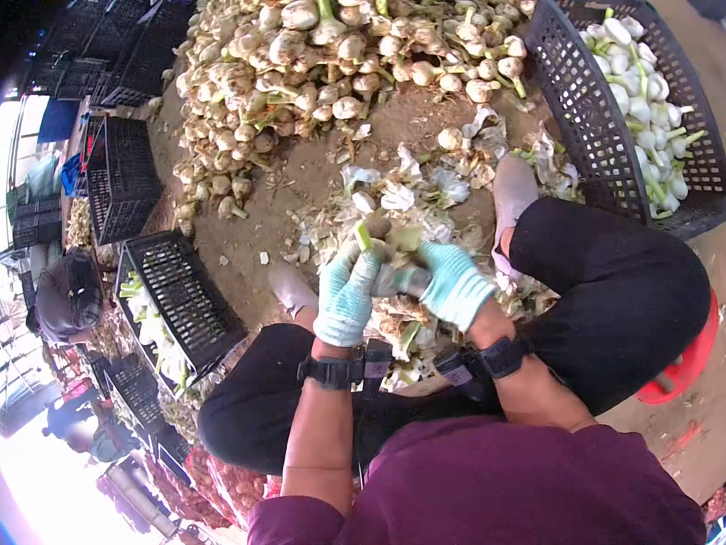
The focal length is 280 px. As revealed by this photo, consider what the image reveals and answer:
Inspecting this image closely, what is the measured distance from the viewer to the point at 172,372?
0.637m

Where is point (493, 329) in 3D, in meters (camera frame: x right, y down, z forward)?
(0.121, 0.053, 0.237)

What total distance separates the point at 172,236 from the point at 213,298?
263 millimetres

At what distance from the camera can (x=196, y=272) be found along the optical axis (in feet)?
2.546

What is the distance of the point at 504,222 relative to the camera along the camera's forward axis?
44.7 centimetres

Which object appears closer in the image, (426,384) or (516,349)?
(516,349)

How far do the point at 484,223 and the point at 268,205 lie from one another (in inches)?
19.82

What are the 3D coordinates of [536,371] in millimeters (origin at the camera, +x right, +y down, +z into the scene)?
(170, 98, 225)

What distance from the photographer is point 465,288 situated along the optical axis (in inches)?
9.85

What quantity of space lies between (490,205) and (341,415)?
0.464 m

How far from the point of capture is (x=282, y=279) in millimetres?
643

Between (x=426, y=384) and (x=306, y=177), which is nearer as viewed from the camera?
(x=426, y=384)

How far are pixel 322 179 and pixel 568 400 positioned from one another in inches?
23.44

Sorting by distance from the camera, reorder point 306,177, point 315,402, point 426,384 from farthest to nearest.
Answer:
point 306,177 → point 426,384 → point 315,402

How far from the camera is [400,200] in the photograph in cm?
50.9

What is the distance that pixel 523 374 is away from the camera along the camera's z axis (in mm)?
230

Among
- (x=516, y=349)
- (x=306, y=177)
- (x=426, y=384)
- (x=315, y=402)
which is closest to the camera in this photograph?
(x=516, y=349)

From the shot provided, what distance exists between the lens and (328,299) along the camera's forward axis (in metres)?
0.273

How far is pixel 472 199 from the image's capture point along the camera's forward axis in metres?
0.516

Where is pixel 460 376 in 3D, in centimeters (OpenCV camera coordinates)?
(10.0, 10.8, 26.5)

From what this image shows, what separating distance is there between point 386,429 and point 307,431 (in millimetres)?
223

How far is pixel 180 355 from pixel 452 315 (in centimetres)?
70.7
